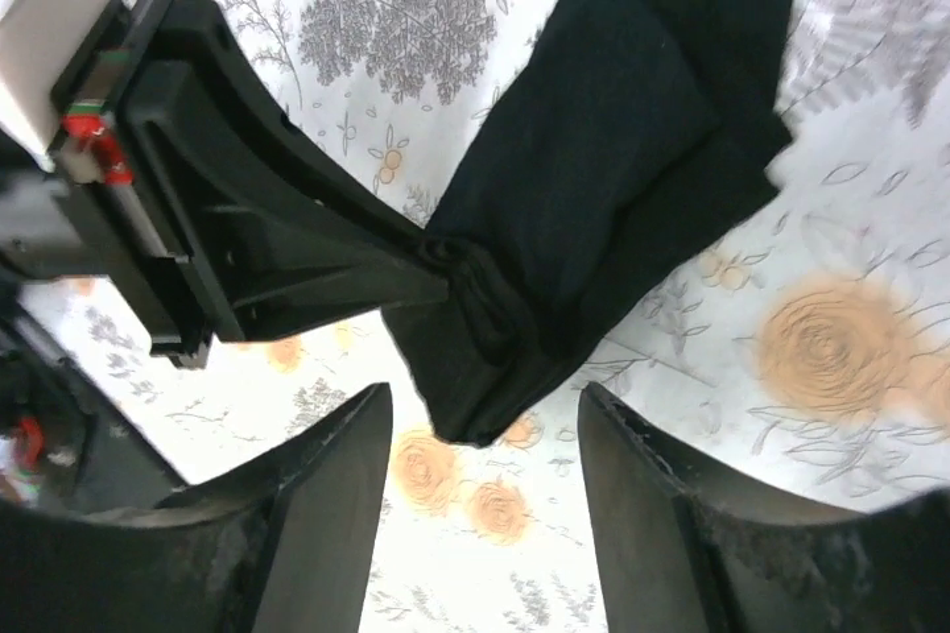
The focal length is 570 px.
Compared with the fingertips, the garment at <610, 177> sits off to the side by 45 millimeters to the right.
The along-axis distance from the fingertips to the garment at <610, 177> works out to 88 millimeters.
